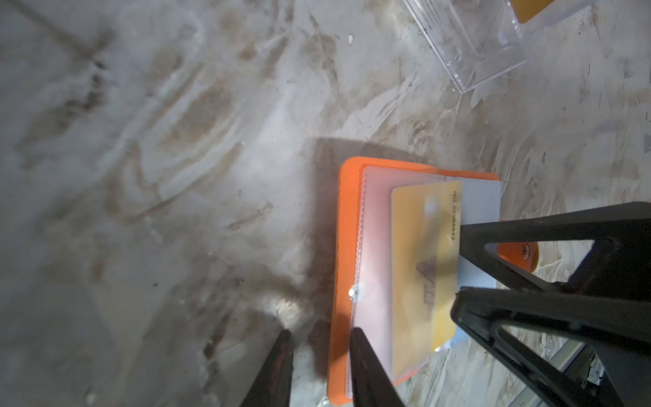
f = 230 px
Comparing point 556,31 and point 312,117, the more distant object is point 556,31.
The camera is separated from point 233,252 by 0.086 m.
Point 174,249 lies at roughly 0.077 m from the camera.
